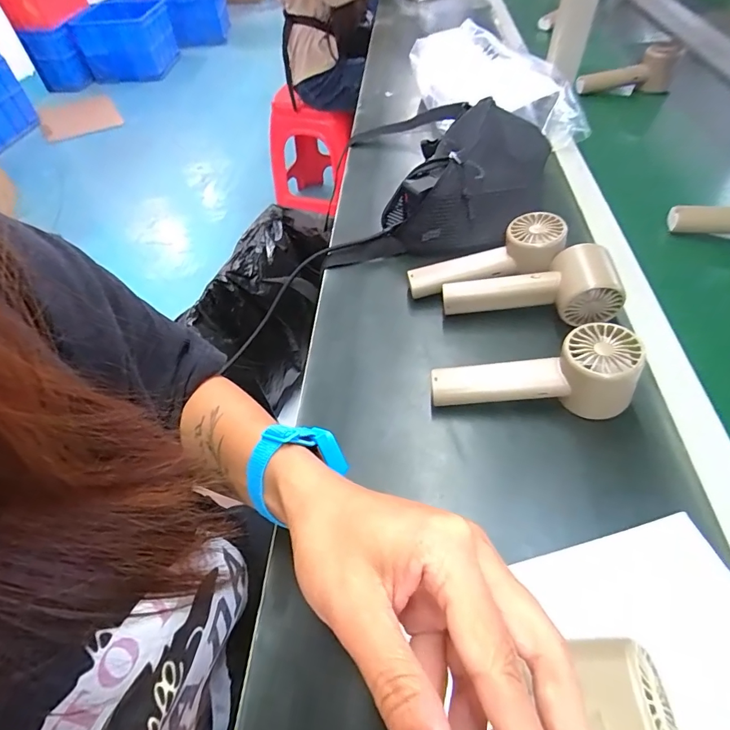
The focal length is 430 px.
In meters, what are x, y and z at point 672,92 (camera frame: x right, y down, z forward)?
(0.528, -0.468, 0.731)

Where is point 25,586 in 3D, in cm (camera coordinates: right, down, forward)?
(-12.4, 8.1, 15.6)

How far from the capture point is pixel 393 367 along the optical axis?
406 mm

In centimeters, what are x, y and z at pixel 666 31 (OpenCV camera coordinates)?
(68.8, -76.2, 97.1)

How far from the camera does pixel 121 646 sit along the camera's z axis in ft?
0.593

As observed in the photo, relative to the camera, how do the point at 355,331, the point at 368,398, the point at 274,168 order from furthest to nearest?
1. the point at 274,168
2. the point at 355,331
3. the point at 368,398

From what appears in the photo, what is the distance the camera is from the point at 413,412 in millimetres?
379

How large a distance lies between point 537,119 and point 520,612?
2.131ft

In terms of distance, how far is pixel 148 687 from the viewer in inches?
7.52

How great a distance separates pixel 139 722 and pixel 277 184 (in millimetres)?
1727

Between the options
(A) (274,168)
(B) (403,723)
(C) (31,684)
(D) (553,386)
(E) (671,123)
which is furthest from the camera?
(A) (274,168)

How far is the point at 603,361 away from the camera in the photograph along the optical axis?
1.045ft

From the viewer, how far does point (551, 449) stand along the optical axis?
0.346m

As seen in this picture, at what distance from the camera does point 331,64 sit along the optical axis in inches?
50.09

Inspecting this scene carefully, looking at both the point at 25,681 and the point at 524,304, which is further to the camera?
the point at 524,304

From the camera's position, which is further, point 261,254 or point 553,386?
point 261,254

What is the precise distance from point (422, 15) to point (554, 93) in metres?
0.798

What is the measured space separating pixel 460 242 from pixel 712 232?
0.281 metres

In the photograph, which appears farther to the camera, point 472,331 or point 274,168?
point 274,168

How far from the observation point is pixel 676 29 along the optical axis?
943 millimetres

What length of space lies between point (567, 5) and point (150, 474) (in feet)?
3.808

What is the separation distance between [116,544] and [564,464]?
1.015 ft

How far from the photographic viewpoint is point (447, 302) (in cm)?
42.2
